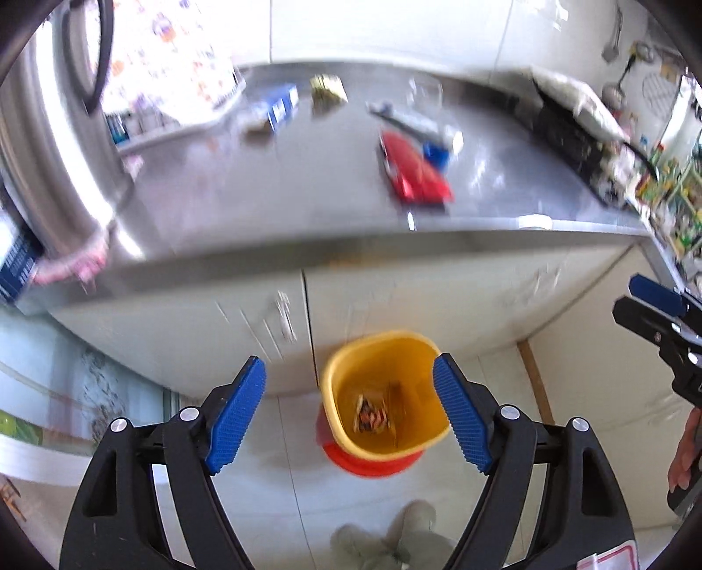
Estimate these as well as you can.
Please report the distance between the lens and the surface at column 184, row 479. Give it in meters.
0.043
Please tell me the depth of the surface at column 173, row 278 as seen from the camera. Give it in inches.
8.0
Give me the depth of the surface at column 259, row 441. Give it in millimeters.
753
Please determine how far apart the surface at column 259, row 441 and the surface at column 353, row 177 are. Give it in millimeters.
853
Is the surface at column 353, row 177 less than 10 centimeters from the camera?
No
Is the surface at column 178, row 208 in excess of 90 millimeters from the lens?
Yes
